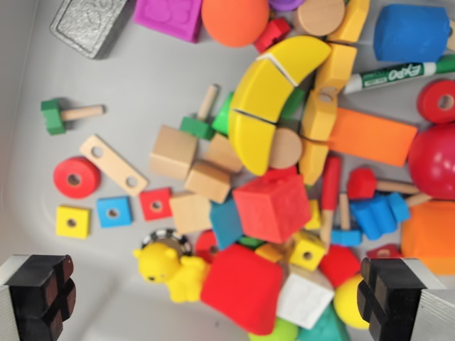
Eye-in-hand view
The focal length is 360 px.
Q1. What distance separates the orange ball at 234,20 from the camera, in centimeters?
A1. 31.7 cm

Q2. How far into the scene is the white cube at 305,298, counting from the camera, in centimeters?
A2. 41.0 cm

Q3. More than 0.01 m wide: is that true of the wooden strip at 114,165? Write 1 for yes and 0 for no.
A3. 1

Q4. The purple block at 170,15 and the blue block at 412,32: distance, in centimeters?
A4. 22.7 cm

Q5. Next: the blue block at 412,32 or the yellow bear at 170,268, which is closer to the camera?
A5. The blue block

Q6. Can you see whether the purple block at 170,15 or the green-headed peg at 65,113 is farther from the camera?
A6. The green-headed peg

